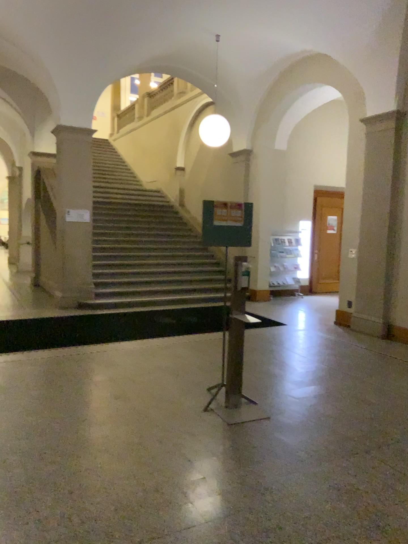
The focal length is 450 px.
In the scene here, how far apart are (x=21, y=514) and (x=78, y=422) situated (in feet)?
3.68

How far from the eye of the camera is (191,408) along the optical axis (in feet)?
12.9

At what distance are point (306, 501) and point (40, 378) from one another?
2950mm

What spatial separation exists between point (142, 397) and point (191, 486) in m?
1.47

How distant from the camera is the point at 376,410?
398cm

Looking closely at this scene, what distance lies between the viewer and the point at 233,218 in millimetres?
4039

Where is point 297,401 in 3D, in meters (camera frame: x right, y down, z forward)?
(0.86, 1.23, 4.11)

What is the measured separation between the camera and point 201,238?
4.05m

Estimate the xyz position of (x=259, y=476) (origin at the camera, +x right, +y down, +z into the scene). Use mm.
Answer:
(358, 1340, 2893)

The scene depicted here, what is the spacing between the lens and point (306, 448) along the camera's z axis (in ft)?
10.7

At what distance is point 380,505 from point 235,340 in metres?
1.63

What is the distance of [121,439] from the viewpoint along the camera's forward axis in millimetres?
3303

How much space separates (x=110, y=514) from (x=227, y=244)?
2.33m

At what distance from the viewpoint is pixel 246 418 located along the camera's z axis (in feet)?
12.2

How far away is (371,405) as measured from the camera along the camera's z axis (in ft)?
13.4

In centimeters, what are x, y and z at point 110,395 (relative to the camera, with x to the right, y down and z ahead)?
(-85, 119, 416)

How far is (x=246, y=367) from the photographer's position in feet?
16.3
